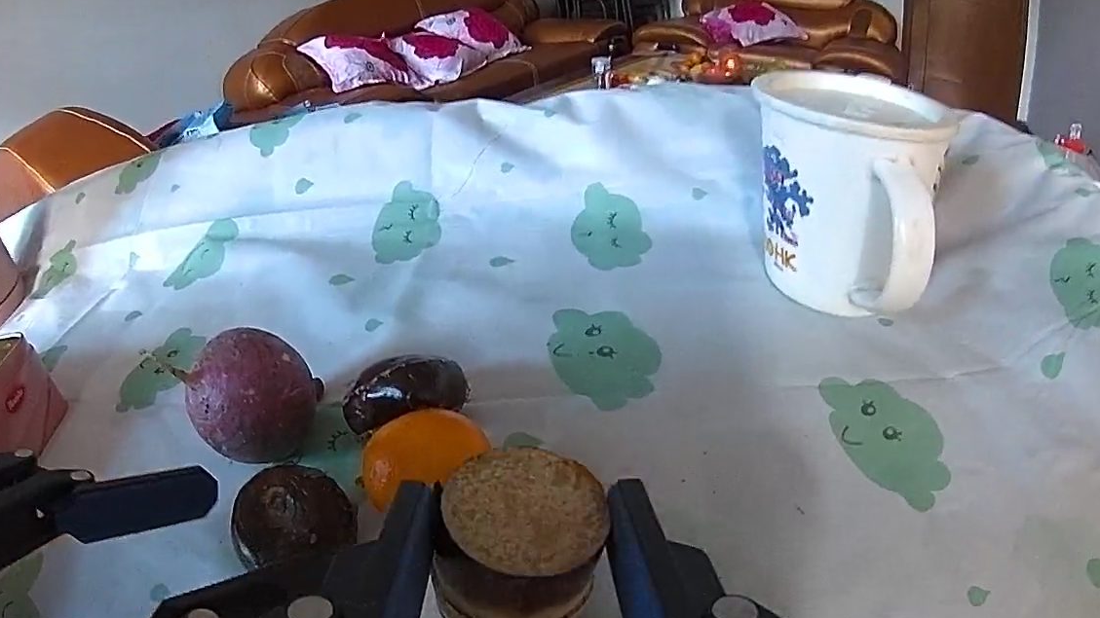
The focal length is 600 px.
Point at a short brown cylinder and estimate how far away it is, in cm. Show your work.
Pixel: (521, 534)
Opposite edges: (438, 537), (597, 561)
Apparent span = √((597 - 438)² + (561 - 537)²) = 161 px
Actual span ≈ 3.1 cm
Depth = focal length · actual span / apparent span = 600 · 3.1 / 161 = 11.6 cm
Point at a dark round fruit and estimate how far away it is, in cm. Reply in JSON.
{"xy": [289, 513], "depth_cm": 16.3}
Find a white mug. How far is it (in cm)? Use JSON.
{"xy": [852, 148], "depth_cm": 19.8}
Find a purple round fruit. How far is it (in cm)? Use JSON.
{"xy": [251, 394], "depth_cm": 18.7}
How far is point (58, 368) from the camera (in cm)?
28.3
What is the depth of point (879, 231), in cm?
21.1
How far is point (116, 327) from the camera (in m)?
0.315
